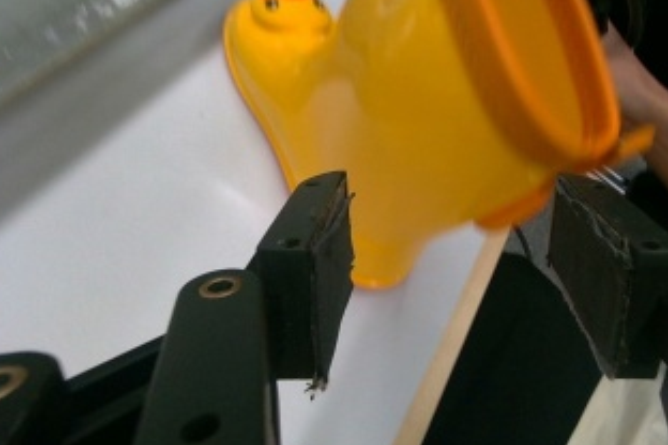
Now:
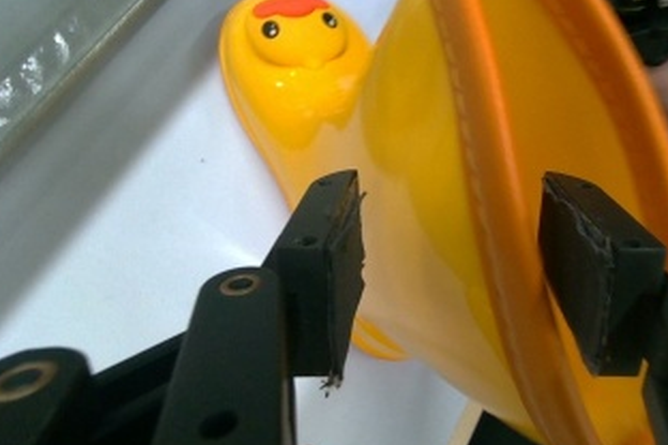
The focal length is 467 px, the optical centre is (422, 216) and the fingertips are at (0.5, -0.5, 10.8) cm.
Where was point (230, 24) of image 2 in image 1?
[237, 5]
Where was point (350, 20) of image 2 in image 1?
[335, 11]
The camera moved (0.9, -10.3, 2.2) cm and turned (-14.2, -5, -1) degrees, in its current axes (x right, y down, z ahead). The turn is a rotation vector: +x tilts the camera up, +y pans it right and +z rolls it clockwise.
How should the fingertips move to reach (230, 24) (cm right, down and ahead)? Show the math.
In image 1: (237, 5)
Lens distortion: small
With the camera's turn undone = (237, 5) rotated by (14.2, 5, 1) degrees = (263, -149)
Parallax in y = -149 - 24 = -173 px
Pixels from centre = -149 - 216 = -365 px
Depth = (focal length * move down - pixels from centre * move ahead) / parallax = (467 * (-10.3) - (-365) * 2.2) / (-173) = (-4810.1 - (-803)) / (-173) = -4007.1 / (-173) = 23.2 cm
Right of the camera = (x - centre x) * depth / focal length = (230 - 422) * 23.2 / 467 = -9.5 cm
Down from the camera = (y - centre y) * depth / focal length = (24 - 216) * 23.2 / 467 = -9.5 cm
From the fingertips = (right, down, depth) - fingertips = (-9.5, -9.5, 23.2) - (0.5, -0.5, 10.8) = (-10.0, -9.0, 12.4) cm
Would the fingertips close on that exact spot? no
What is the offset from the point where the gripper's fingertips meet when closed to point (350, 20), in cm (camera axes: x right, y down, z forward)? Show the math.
In image 1: (335, 11)
Lens distortion: small
With the camera's turn undone = (335, 11) rotated by (14.2, 5, 1) degrees = (372, -145)
Parallax in y = -145 - 20 = -165 px
Pixels from centre = -145 - 216 = -361 px
Depth = (focal length * move down - pixels from centre * move ahead) / parallax = (467 * (-10.3) - (-361) * 2.2) / (-165) = (-4810.1 - (-794.2)) / (-165) = -4015.9 / (-165) = 24.3 cm
Right of the camera = (x - centre x) * depth / focal length = (350 - 422) * 24.3 / 467 = -3.7 cm
Down from the camera = (y - centre y) * depth / focal length = (20 - 216) * 24.3 / 467 = -10.2 cm
From the fingertips = (right, down, depth) - fingertips = (-3.7, -10.2, 24.3) - (0.5, -0.5, 10.8) = (-4.2, -9.7, 13.5) cm
Would the fingertips close on that exact spot? no
